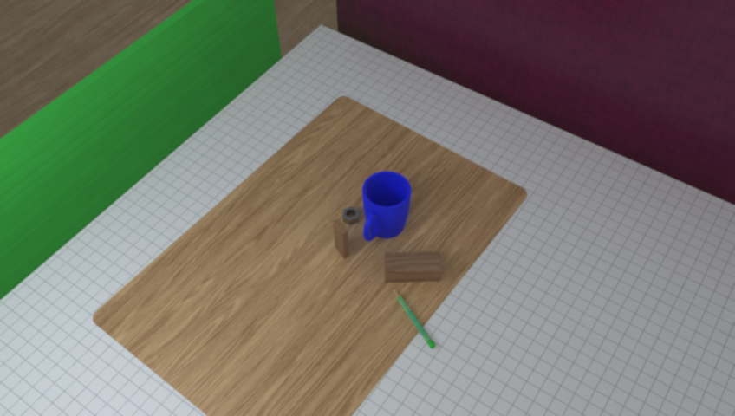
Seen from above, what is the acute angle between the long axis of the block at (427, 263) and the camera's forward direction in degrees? 90
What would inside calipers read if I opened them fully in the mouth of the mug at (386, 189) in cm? 7
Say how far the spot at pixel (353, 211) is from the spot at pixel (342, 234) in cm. 11
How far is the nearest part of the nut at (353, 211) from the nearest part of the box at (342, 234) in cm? 4
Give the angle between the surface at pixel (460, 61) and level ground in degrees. 90
